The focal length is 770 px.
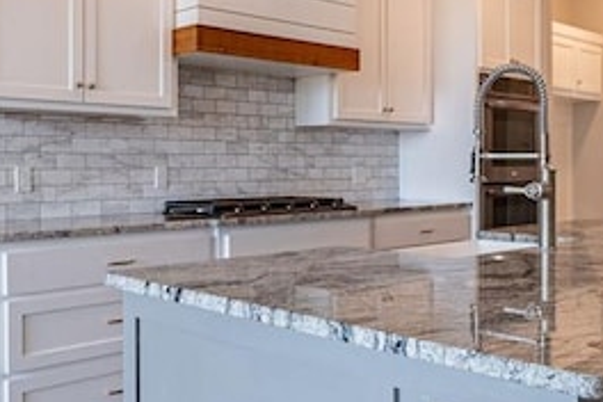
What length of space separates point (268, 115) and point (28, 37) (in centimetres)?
150

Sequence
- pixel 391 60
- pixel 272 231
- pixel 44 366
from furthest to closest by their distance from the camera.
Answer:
1. pixel 391 60
2. pixel 272 231
3. pixel 44 366

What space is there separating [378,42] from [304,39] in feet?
2.56

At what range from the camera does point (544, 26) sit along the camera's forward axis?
4980 mm

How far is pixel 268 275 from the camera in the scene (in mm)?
1601

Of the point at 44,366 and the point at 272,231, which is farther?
the point at 272,231

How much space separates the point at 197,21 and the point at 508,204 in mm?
2363

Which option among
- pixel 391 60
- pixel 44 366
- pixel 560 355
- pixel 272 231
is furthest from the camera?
pixel 391 60

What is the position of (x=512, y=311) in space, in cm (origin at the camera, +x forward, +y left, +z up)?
(122, -34, -18)

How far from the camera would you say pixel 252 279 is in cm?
154

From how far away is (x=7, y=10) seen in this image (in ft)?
9.74

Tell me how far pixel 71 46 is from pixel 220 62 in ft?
2.72

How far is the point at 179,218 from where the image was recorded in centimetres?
325

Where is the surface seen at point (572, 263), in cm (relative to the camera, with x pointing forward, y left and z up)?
(182, -65, -15)

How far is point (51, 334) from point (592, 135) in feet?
16.7

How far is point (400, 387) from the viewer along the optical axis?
1.14m

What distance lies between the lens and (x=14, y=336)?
2.76 metres

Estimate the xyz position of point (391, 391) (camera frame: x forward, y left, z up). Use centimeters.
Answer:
(115, -14, -28)

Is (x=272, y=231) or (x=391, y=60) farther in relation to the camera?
(x=391, y=60)

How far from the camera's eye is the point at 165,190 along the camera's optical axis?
3.77 meters

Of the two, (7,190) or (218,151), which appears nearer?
(7,190)

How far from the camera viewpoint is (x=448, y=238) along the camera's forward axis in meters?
4.46

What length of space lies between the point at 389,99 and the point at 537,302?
10.7 feet
